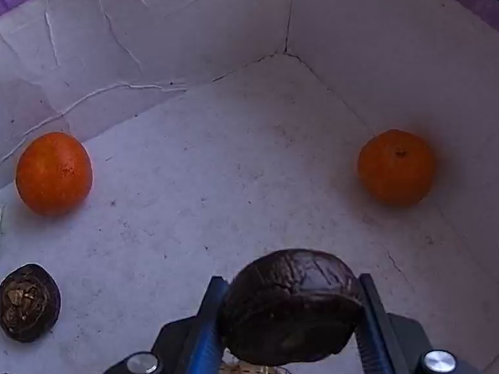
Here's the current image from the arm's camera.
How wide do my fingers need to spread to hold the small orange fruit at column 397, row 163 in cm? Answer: Roughly 4.0 cm.
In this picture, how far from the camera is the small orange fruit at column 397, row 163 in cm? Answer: Roughly 19.6 cm.
